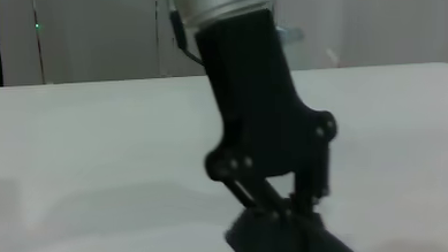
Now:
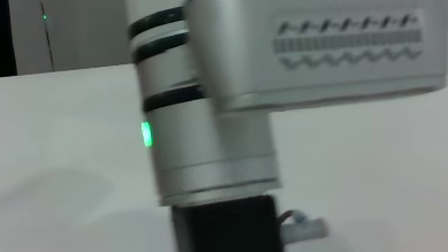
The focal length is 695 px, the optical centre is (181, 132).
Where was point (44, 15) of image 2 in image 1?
[36, 24]
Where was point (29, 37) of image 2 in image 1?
[20, 44]
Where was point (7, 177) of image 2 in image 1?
out of view
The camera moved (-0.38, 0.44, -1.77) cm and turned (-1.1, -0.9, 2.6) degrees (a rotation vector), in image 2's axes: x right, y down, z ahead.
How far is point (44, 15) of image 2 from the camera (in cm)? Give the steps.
Match in image 1: (36, 24)
Lens distortion: small
Corrected for the turn = (36, 24) rotated by (1.1, 0.9, -2.6) degrees = (42, 17)
Parallax in x = 42 - 44 = -2 px, too small to triangulate
Depth by eye ~ 201.1 cm
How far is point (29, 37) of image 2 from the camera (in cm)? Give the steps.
Match in image 1: (20, 44)
Lens distortion: small
Corrected for the turn = (20, 44) rotated by (1.1, 0.9, -2.6) degrees = (27, 38)
Parallax in x = 27 - 29 = -2 px, too small to triangulate
Depth by eye ~ 205.3 cm
